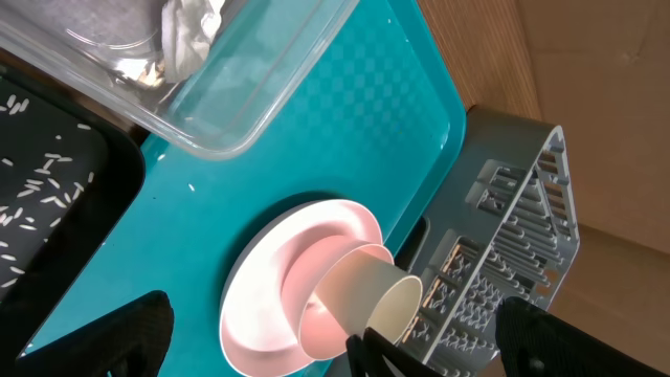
| the white napkin at pixel (x=192, y=17) forward offset from the fingertips along the gripper's pointing direction | 5 in. |
| the pale pink plate at pixel (x=264, y=352) side-to-side offset from the gripper axis | 3 in left. |
| range to the pale pink plate at pixel (x=264, y=352) | 13 in. |
| fingertip plane to the teal tray at pixel (x=359, y=142) | 10 in. |
| required lateral move for the white napkin at pixel (x=192, y=17) | Left. |
